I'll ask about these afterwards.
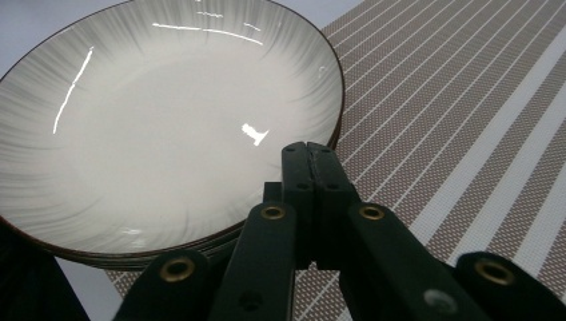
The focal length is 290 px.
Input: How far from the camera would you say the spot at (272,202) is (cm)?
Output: Around 7.7 cm.
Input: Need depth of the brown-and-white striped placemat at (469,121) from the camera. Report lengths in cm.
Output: Around 19.1 cm.
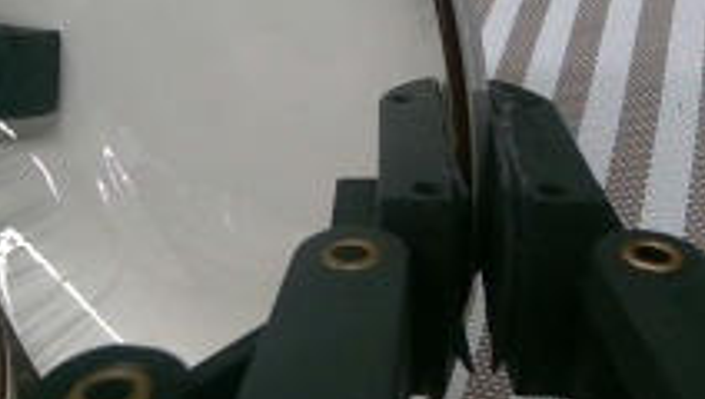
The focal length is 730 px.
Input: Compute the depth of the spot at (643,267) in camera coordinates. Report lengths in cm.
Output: Around 6.7 cm.
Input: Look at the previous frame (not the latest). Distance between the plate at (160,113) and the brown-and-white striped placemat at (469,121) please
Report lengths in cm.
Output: Around 20.6 cm.
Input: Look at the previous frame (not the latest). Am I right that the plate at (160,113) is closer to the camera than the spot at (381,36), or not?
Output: Yes.
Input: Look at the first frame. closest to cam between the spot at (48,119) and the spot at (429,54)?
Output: The spot at (48,119).
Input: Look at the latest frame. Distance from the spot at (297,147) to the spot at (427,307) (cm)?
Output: Around 8.2 cm.
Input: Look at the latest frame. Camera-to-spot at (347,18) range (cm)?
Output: Around 13.3 cm.
